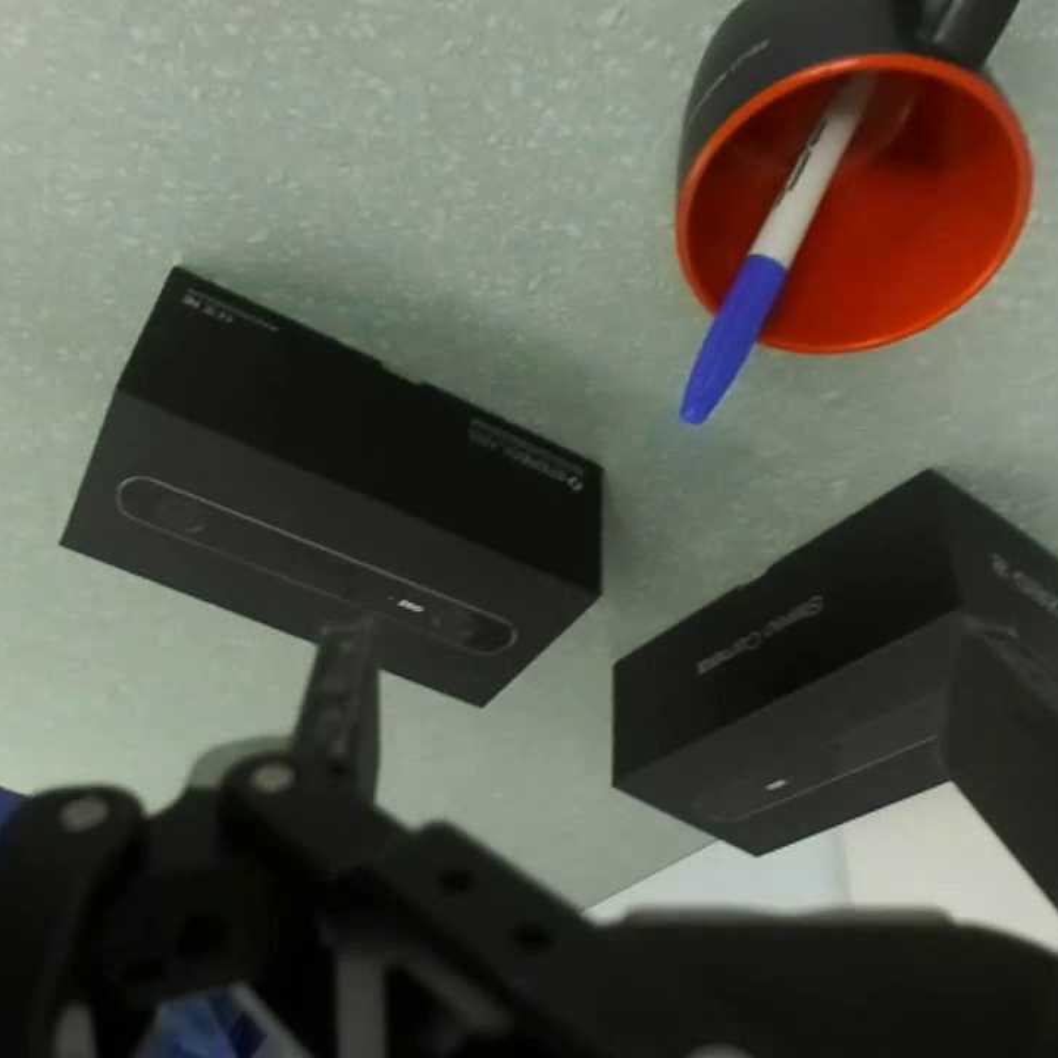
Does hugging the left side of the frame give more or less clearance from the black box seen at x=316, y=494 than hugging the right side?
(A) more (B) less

(B) less

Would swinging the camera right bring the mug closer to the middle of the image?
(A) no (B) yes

(B) yes

